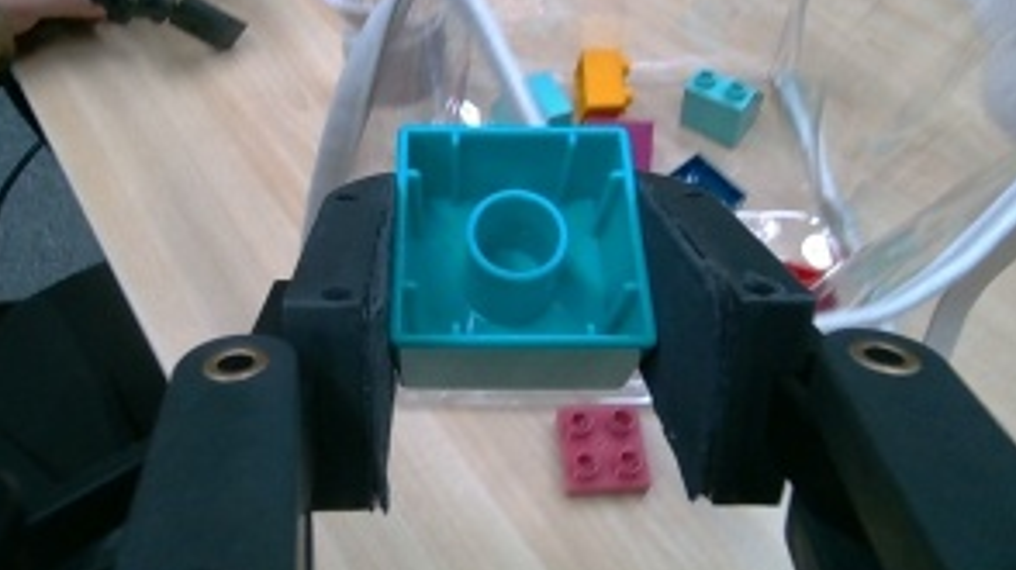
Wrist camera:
Using clock directions with 12 straight ahead, is the teal block at (x=720, y=101) nearer 9 o'clock or 3 o'clock for someone in front of the camera facing it?

9 o'clock

Imagine arms parked at each side of the frame. Which arm, right or left, would need to stretch more to reach the teal block at (x=720, y=101)?

left

